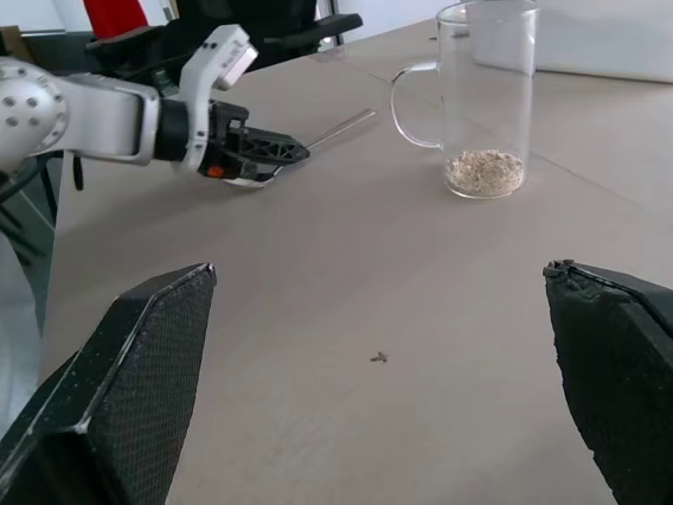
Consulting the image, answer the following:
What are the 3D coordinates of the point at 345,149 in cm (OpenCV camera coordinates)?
(0.8, -9.1, 41.4)

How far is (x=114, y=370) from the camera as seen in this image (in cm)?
6.1

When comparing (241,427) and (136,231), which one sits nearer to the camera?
(241,427)

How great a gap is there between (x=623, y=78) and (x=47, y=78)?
0.484 m

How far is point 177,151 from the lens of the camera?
0.340 m

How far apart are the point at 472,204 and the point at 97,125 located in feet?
0.841

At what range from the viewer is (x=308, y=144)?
0.441 meters

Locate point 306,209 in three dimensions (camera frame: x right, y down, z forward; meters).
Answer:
(-0.023, -0.032, 0.348)

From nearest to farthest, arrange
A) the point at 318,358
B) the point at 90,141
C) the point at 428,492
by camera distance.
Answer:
1. the point at 428,492
2. the point at 318,358
3. the point at 90,141

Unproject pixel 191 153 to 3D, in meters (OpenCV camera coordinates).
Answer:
(-0.106, -0.072, 0.338)

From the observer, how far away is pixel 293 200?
1.186 feet

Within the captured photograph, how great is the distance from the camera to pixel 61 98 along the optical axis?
294mm

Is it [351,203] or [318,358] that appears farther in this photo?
[351,203]

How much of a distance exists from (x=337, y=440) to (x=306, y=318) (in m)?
0.077

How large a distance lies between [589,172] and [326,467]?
0.263 meters

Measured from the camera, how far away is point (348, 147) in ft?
1.361

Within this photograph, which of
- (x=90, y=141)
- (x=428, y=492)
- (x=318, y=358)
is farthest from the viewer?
(x=90, y=141)

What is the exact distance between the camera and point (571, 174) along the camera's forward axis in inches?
12.60

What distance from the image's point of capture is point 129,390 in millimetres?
62

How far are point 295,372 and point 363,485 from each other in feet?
0.218

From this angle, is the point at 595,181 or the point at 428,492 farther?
the point at 595,181

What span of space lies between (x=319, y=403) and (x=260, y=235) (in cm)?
15.6

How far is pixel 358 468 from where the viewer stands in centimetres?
17.5
